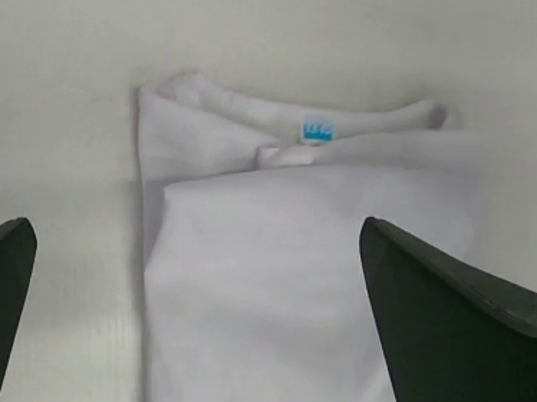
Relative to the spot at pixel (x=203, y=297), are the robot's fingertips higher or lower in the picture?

Higher

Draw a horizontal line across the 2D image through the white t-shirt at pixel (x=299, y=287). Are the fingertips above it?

Yes

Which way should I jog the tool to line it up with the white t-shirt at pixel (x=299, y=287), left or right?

Right

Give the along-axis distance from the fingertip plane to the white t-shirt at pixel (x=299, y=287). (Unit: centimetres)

About 8.0 cm

